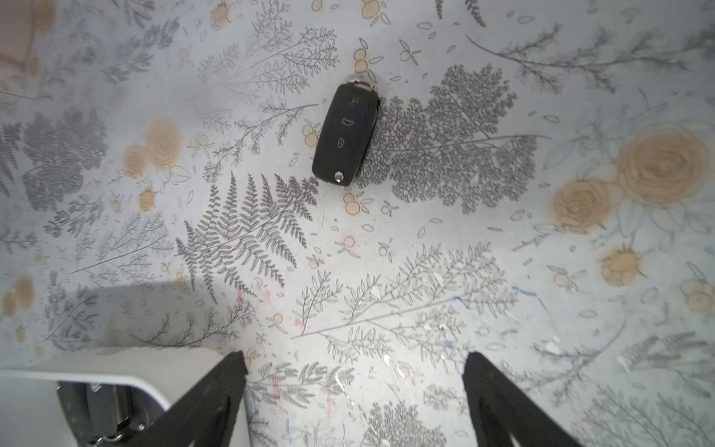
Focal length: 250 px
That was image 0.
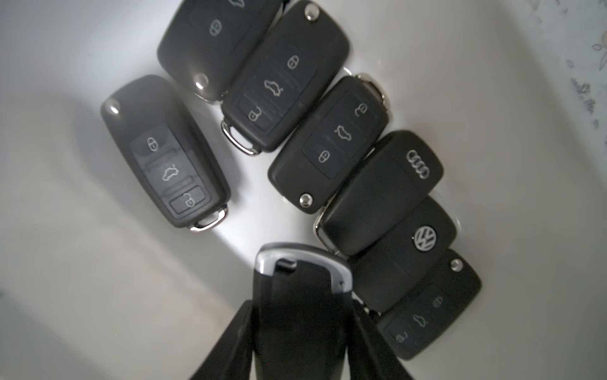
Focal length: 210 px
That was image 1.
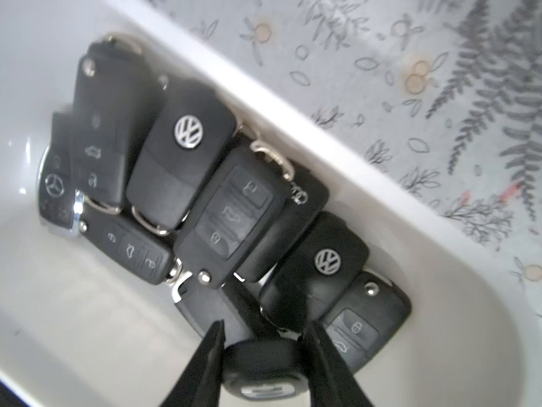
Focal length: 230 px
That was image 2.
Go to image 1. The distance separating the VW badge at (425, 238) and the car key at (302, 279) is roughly 71 mm.
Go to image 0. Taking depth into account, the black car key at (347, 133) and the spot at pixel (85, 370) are 261 mm apart.
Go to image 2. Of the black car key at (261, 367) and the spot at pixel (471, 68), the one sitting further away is the spot at pixel (471, 68).
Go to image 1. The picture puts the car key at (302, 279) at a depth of 84 mm.
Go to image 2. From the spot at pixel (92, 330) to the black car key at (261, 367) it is 131 mm.
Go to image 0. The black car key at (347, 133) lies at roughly 170 mm from the camera.
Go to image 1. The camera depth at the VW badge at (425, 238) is 111 mm.
